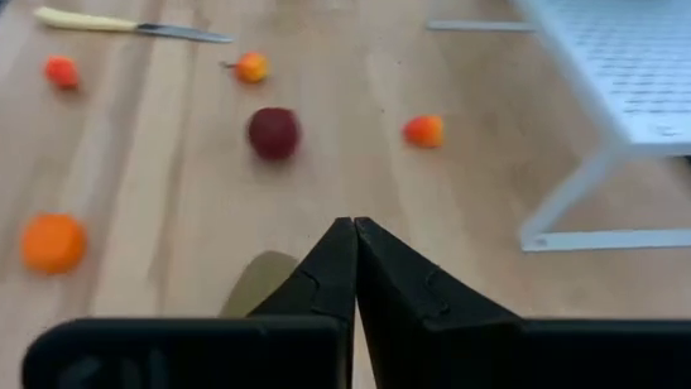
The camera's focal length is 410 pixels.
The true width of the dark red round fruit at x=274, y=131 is 4.3cm.
